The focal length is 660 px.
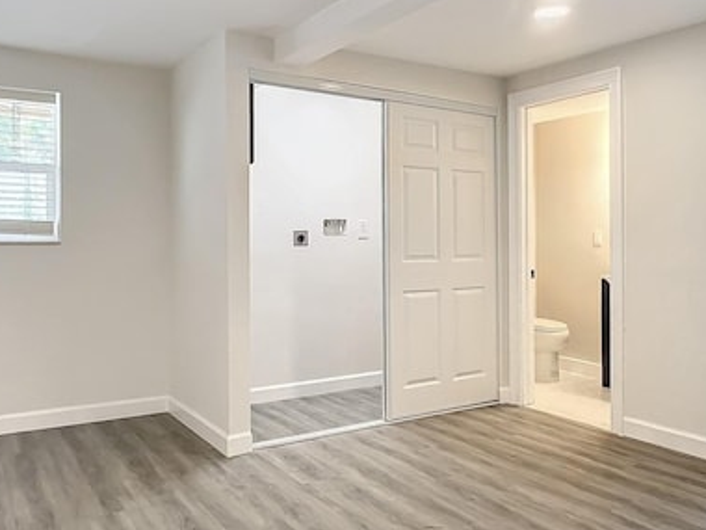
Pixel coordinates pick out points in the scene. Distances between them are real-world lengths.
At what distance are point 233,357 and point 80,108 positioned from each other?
2.03 metres

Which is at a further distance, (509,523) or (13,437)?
(13,437)

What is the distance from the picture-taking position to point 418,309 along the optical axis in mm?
4428

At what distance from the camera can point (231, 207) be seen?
3722 millimetres

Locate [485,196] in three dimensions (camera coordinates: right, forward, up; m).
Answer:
(0.97, 4.72, 0.50)

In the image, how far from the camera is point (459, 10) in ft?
10.7

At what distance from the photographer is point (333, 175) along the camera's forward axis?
534 centimetres

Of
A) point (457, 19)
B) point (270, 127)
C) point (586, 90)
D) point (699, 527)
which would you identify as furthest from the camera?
point (270, 127)

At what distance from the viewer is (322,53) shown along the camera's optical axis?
3.54 metres

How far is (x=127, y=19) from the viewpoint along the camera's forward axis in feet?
11.7

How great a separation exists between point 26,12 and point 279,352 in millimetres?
2830

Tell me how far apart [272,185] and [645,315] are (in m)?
2.82

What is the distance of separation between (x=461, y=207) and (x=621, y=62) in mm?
1402

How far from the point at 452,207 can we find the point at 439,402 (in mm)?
1348

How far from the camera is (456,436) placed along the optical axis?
13.2ft

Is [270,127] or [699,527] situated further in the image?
[270,127]

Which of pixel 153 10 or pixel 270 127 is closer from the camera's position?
pixel 153 10

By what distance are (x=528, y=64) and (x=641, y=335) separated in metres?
1.90

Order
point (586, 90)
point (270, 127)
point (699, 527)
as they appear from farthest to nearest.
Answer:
1. point (270, 127)
2. point (586, 90)
3. point (699, 527)

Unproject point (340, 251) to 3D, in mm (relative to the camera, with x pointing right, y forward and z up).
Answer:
(-91, 5413, 113)

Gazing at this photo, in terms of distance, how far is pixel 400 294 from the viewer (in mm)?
4336

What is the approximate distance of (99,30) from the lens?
3.78 meters

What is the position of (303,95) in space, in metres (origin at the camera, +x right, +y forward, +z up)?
(-0.38, 5.17, 1.34)
